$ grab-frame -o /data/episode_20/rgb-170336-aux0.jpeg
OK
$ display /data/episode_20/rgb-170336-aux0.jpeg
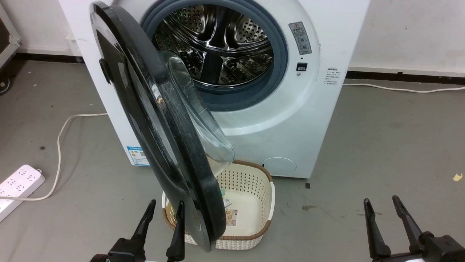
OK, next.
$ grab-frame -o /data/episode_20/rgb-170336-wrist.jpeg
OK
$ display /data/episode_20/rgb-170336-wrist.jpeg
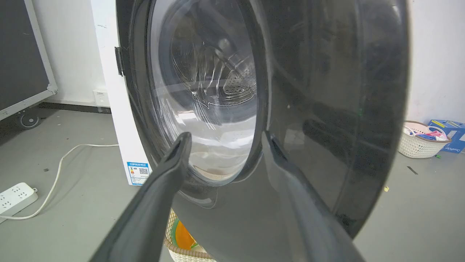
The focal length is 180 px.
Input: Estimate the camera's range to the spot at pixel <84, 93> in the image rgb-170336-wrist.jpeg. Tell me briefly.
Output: Roughly 1022 mm.
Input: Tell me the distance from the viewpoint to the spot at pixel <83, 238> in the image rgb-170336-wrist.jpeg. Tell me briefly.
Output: That's 495 mm.
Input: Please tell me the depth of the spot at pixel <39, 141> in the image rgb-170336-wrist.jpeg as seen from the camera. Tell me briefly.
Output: It's about 794 mm away.
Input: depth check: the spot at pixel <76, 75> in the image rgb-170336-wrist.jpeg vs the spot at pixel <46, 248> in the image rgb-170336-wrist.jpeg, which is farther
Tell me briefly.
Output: That would be the spot at pixel <76, 75> in the image rgb-170336-wrist.jpeg.
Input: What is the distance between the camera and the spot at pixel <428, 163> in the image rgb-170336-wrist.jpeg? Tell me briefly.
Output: That's 1065 mm.
